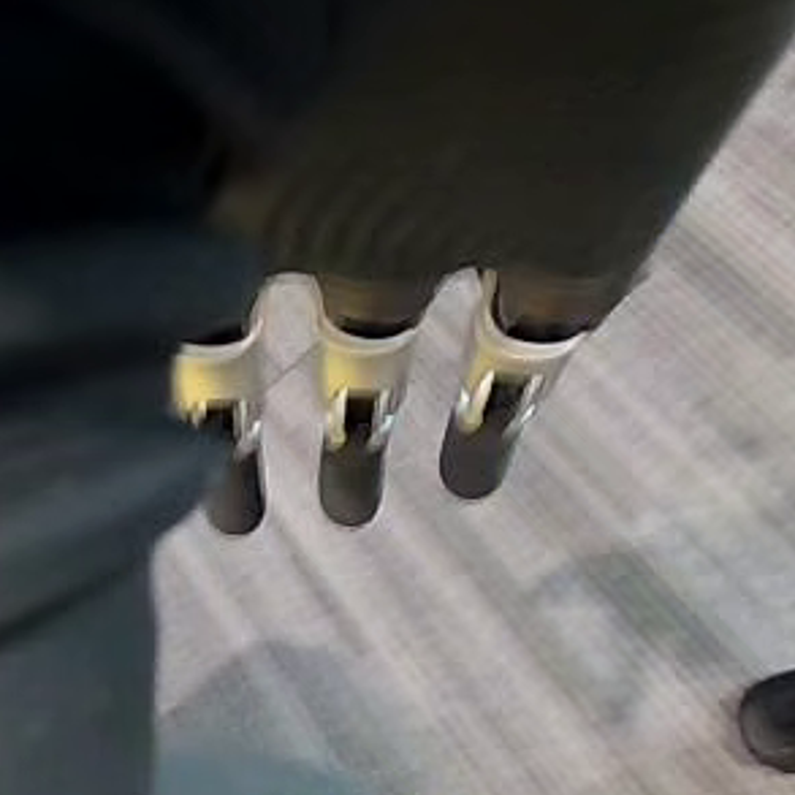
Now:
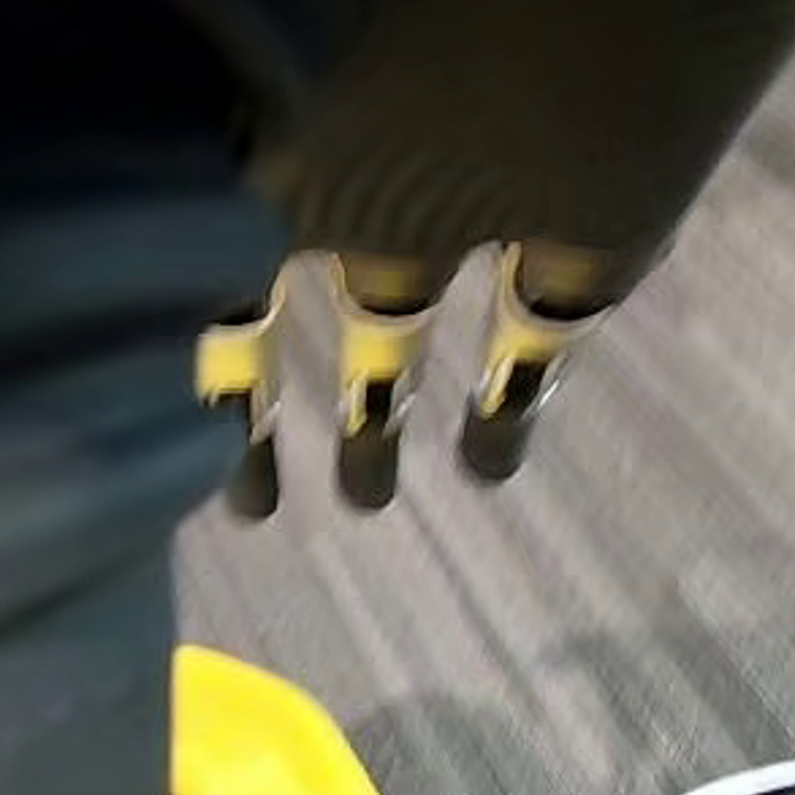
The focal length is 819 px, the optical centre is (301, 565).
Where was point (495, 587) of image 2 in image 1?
[330, 551]
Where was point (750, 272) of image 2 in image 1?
hidden
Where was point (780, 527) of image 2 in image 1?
[561, 470]
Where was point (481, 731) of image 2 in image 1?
[328, 682]
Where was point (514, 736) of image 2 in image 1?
[356, 683]
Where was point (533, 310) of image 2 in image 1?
on the gripper
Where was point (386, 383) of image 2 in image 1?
on the gripper
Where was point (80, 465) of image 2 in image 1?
on the gripper
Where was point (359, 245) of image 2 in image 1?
on the gripper
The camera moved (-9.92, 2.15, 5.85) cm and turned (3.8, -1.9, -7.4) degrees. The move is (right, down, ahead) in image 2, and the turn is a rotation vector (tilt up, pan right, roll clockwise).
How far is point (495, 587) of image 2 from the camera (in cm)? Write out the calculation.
Same point in image 1: (330, 551)
Lens distortion: small
Corrected for the turn = (330, 551) rotated by (-3.8, 1.9, 7.4) degrees = (355, 611)
Shift in x = 355 - 495 = -140 px
Pixels from centre = 355 - 301 = 54 px
Depth = (focal length * move right - pixels from centre * move ahead) / shift = (819 * (-9.92) - 54 * 5.85) / (-140) = (-8124.48 - 315.9) / (-140) = -8440.38 / (-140) = 60.3 cm
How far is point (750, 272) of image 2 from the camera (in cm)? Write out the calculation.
Same point in image 1: hidden, so can't triangulate
Depth by eye: about 59.5 cm
